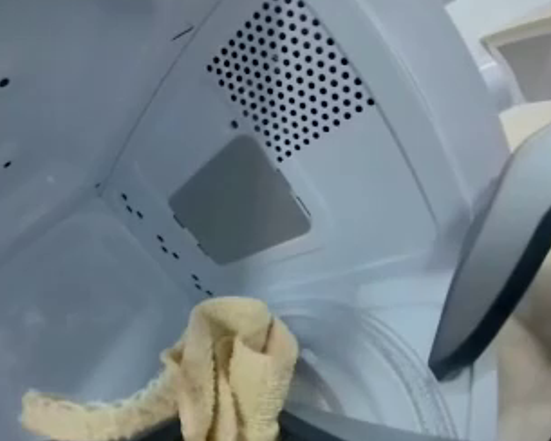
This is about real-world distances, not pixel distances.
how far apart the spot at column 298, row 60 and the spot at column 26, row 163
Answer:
16.2 cm
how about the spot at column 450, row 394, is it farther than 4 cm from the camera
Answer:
Yes
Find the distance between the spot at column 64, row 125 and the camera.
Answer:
13.0 cm
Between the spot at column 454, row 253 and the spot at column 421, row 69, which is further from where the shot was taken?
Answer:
The spot at column 454, row 253
